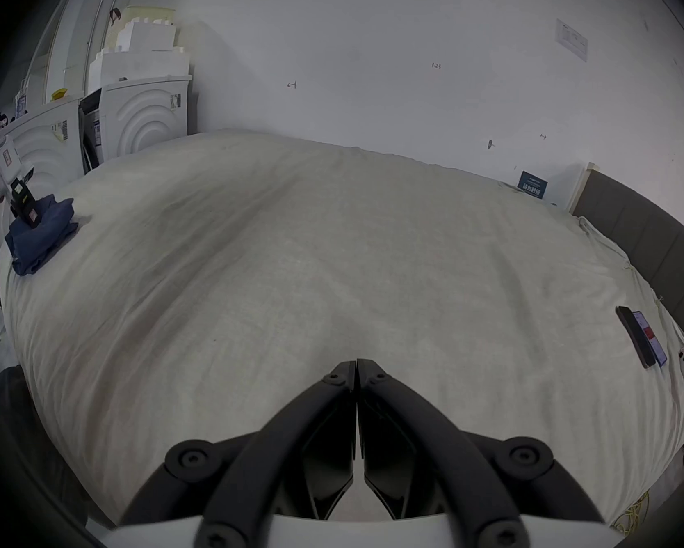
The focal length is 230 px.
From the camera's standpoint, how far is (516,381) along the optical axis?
6.49 inches

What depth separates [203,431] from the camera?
11.9cm

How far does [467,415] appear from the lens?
0.145 metres

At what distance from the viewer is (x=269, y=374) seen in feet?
0.527

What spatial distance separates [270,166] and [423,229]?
1.249 feet

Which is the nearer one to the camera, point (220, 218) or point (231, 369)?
point (231, 369)

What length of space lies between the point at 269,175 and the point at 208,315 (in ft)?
1.185

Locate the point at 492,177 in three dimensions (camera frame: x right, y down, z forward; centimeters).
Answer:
(73.4, -47.1, 91.7)

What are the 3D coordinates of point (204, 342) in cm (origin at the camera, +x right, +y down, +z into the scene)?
(-11.5, 5.7, 16.9)

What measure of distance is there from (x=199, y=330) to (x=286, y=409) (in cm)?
15.0

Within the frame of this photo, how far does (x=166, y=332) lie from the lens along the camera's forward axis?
0.543ft

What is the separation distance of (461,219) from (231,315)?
0.424 metres

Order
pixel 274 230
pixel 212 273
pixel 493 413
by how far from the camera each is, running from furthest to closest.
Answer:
pixel 274 230 > pixel 212 273 > pixel 493 413

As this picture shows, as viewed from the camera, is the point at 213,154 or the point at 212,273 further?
the point at 213,154

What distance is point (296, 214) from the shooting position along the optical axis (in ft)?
1.104

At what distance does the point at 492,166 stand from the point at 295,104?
3.287 ft

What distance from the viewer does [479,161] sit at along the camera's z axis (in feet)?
2.919

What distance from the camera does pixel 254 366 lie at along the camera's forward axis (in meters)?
0.163

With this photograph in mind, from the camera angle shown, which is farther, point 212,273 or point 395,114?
point 395,114

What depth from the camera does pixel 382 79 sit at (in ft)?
2.543

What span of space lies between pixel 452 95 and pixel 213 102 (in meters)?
1.257

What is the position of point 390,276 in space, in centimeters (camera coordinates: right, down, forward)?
(5.5, 0.3, 25.9)

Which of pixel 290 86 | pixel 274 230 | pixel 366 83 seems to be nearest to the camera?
pixel 274 230
